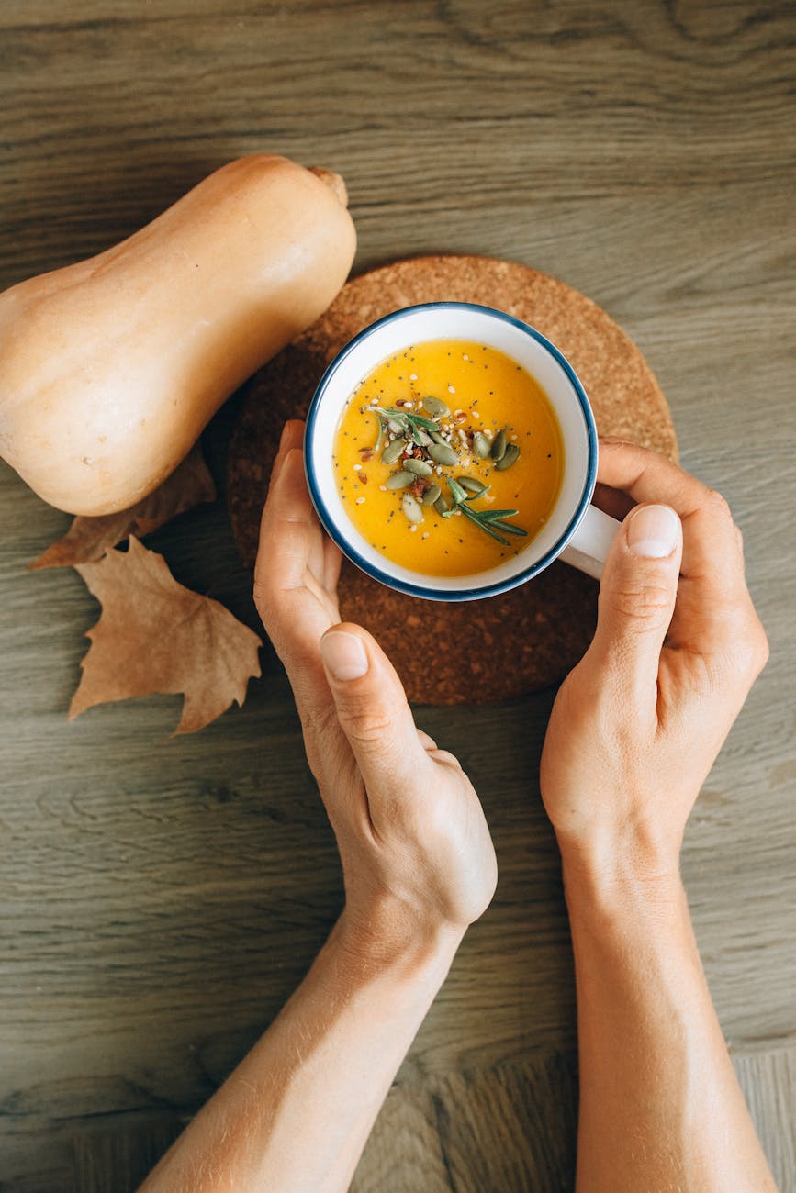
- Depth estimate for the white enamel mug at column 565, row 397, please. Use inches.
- I'd say 16.7 in.
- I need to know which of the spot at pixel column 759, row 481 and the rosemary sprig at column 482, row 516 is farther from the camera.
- It's the spot at pixel column 759, row 481.
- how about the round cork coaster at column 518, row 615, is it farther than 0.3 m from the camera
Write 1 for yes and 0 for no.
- 1
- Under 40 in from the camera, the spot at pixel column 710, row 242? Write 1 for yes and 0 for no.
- 1
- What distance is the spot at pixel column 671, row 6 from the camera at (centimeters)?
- That's 49.4 cm.
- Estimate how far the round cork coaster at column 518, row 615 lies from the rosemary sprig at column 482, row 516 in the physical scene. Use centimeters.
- Estimated: 6.6 cm.
